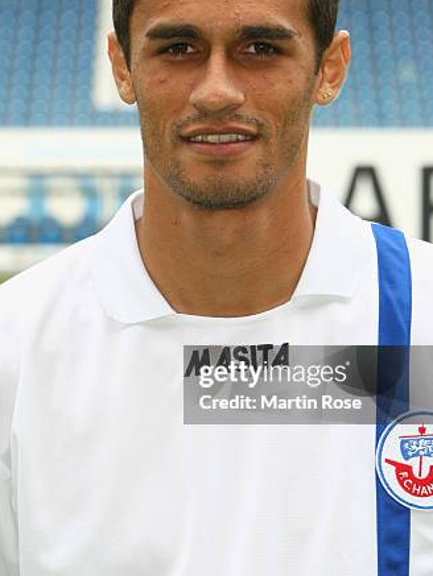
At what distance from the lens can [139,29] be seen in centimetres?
140

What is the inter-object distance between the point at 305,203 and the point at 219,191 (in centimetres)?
16

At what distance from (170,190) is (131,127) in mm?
12996

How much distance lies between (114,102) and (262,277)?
1415cm

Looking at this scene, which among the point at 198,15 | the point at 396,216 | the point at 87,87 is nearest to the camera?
the point at 198,15

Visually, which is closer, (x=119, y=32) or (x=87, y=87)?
(x=119, y=32)

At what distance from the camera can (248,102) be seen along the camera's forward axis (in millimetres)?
1361

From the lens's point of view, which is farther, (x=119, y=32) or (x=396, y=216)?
(x=396, y=216)

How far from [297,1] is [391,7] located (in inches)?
641

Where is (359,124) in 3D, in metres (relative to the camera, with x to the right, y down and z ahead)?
(1.73, -1.97, 14.97)

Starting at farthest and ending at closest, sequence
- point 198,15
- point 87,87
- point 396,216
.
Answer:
point 87,87
point 396,216
point 198,15

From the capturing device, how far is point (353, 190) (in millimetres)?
9432

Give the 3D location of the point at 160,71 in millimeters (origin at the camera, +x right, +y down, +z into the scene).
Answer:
(-62, -240, 1375)

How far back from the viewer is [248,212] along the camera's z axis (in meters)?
1.45

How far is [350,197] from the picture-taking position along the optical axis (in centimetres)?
942

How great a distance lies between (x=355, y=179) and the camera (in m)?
9.44

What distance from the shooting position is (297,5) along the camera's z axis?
1.38m

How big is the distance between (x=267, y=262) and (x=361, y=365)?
16 centimetres

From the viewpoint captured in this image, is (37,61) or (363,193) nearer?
(363,193)

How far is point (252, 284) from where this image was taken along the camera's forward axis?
4.80 feet

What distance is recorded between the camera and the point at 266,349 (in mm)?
1459

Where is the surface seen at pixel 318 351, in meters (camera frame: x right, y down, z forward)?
(0.12, 0.07, 1.46)

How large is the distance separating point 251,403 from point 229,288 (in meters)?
0.14
